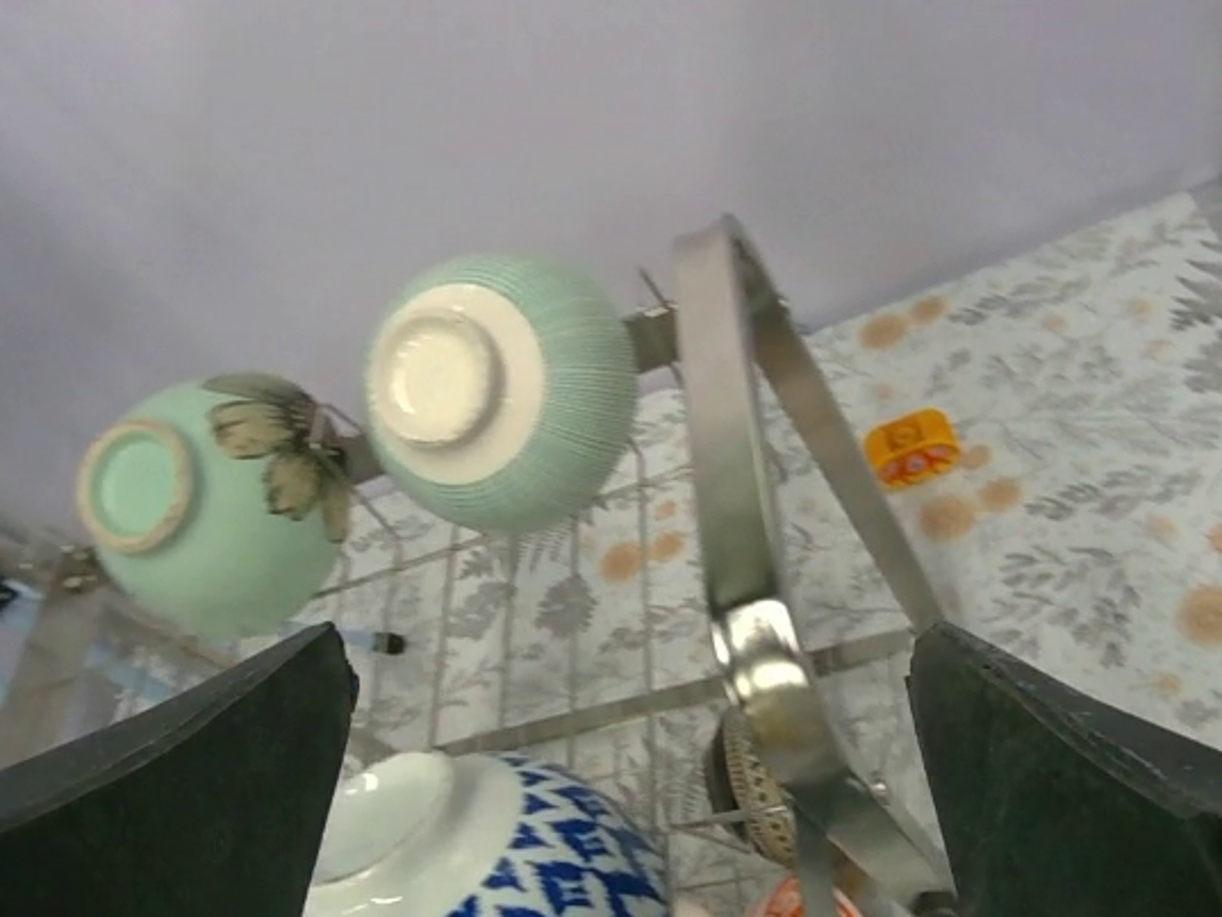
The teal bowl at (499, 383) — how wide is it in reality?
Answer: About 9.5 cm.
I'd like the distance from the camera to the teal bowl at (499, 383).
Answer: Around 33.4 cm.
